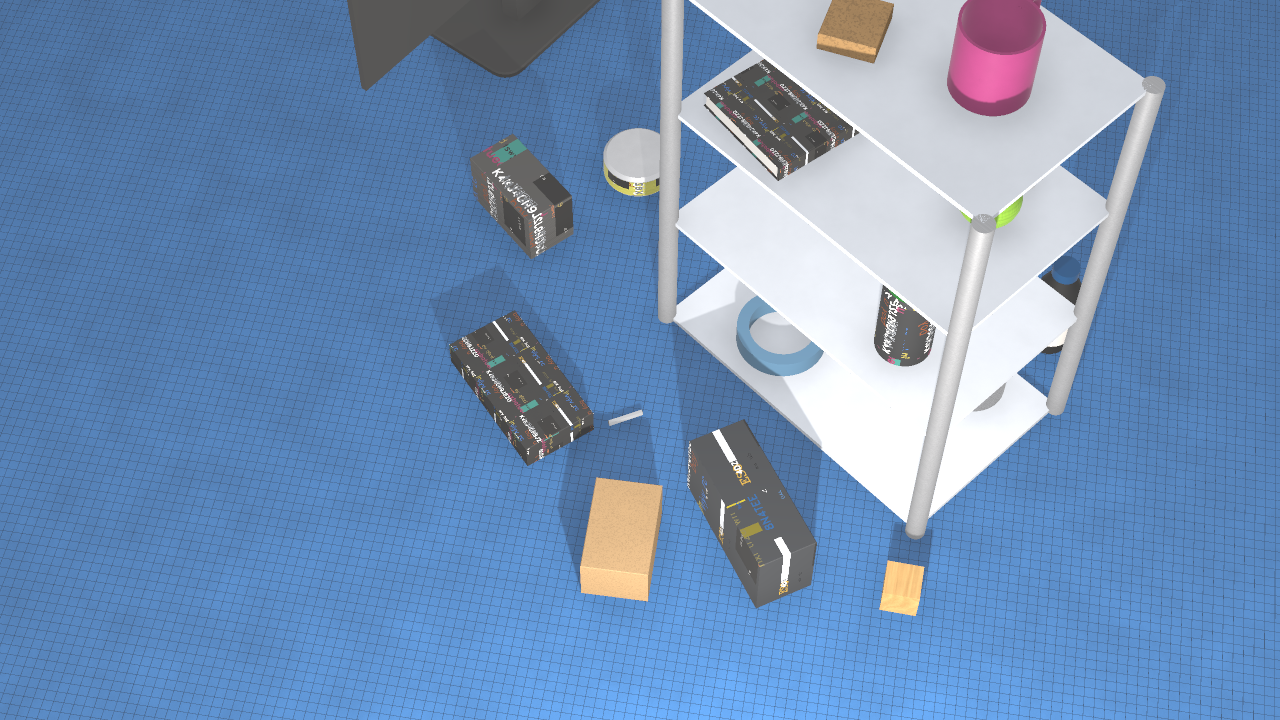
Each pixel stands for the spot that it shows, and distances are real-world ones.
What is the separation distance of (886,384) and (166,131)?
996 millimetres

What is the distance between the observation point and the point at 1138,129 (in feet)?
6.396

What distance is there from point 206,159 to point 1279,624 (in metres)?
1.367

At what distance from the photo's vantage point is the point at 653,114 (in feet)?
8.561

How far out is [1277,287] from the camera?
2.461 meters

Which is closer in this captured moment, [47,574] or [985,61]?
[985,61]

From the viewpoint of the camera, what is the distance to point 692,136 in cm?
258.9

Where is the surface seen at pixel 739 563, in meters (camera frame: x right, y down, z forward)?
(0.106, 0.216, 2.222)

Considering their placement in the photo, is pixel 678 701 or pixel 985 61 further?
pixel 678 701

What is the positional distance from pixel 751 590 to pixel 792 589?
0.046 metres

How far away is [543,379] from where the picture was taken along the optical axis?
2346 mm

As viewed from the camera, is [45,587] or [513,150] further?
[513,150]

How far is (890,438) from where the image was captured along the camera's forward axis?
233.8 cm

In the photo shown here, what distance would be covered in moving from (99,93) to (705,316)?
32.74 inches

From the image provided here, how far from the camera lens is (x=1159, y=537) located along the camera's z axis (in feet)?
7.464

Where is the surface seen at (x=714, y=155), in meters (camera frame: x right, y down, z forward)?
(0.092, -0.252, 2.573)

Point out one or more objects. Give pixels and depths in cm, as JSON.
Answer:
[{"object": "mug", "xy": [992, 71], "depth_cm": 184.2}, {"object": "box", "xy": [751, 513], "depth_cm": 218.3}]

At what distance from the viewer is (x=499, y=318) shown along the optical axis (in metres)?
2.393
